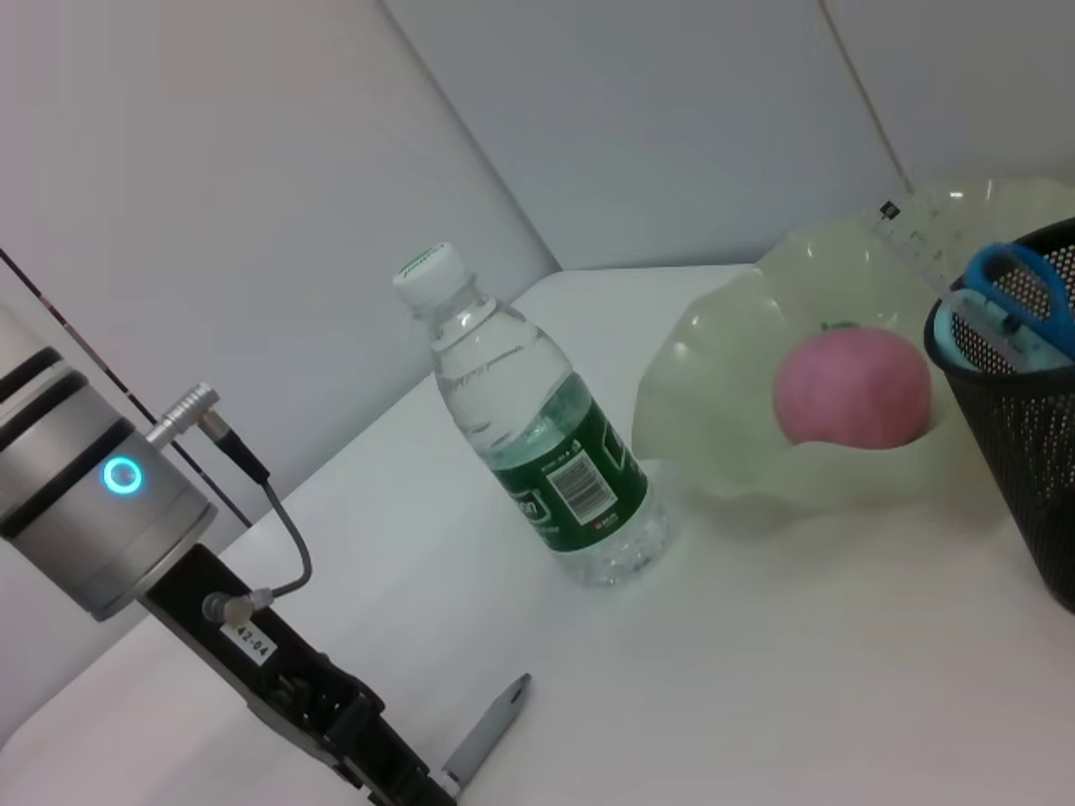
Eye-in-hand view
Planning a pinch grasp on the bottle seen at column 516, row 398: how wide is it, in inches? Approximately 2.2 in.
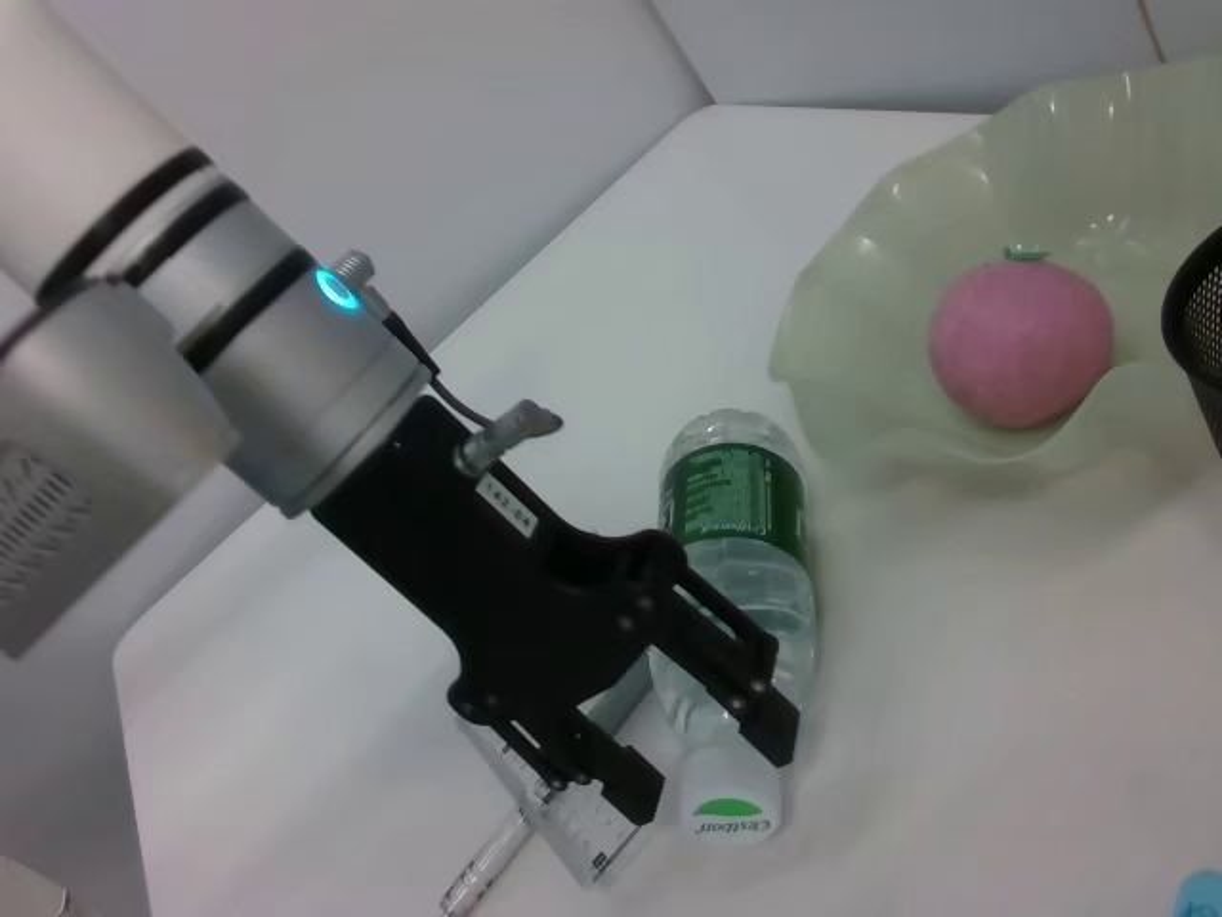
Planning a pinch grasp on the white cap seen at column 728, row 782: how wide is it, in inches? Approximately 1.2 in.
